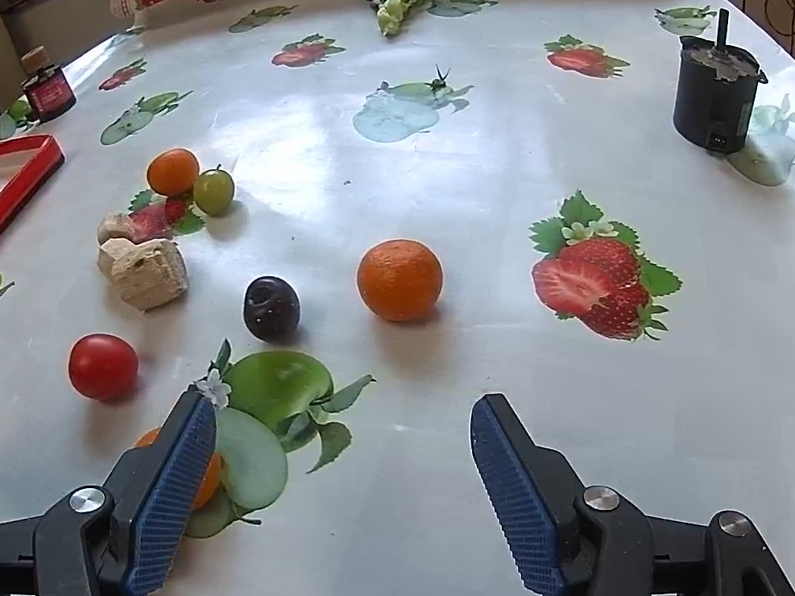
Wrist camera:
- If the green sprig and the plum were swept leftward together in the camera's view, which of the plum or the green sprig would be at the back, liable to be bumped from behind?
- the green sprig
- Measuring how far the plum is from the green sprig, with the tape's end hooked on the green sprig, which way does the tape run across the photo: left or right?
- left
- If you covered the half of the photo that does show the part of the black pot near (718, 105), which half would stay visible, right or left?
- left
- If this photo were flipped upside down, would the green sprig appear above the plum?
- no
- If a robot cleared objects in order of distance from the camera, nearest first, would the plum be cleared before the green sprig?
- yes
- If the items were listed from top to bottom as they appear in the image, would the plum come after the green sprig?
- yes
